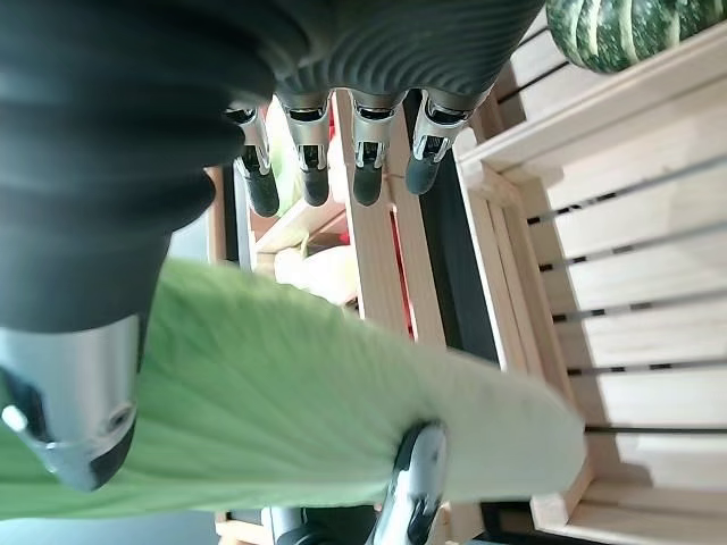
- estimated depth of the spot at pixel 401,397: 16.1 centimeters
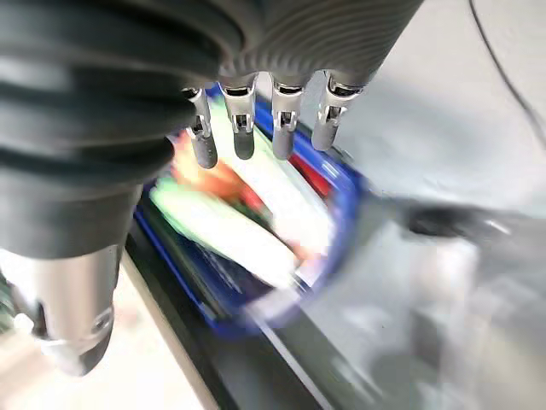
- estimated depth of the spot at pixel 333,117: 15.7 centimeters
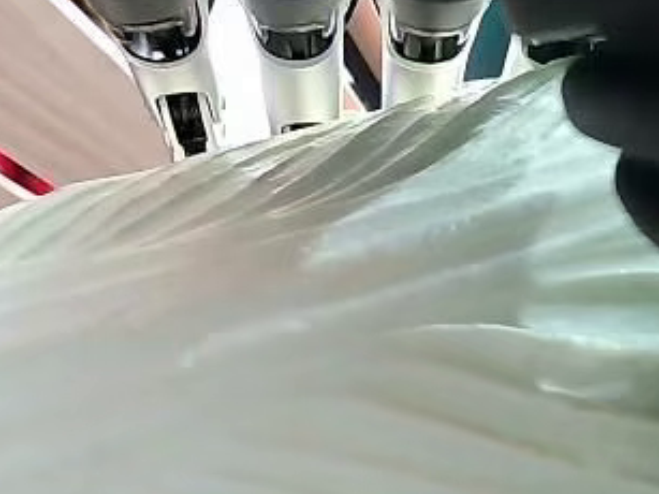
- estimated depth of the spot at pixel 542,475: 8.3 centimeters
